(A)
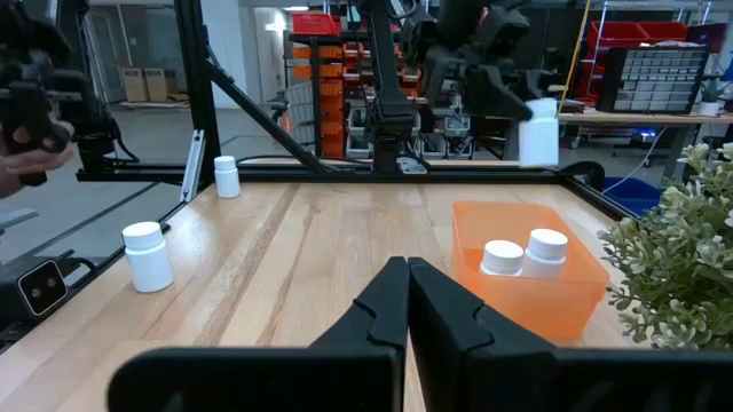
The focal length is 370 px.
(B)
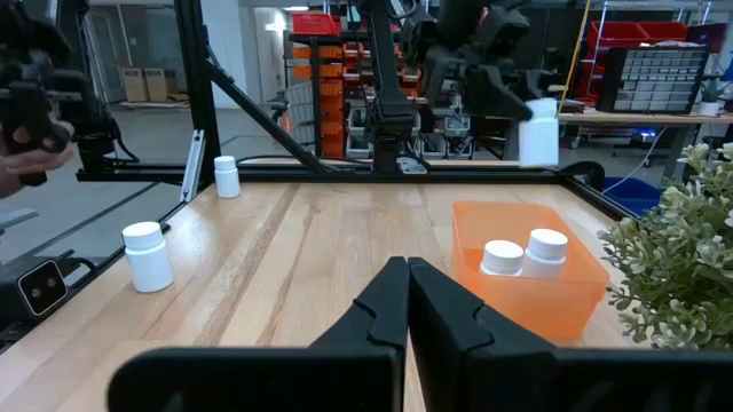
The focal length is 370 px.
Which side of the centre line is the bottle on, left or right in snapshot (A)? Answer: Left.
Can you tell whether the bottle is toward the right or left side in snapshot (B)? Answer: Left.
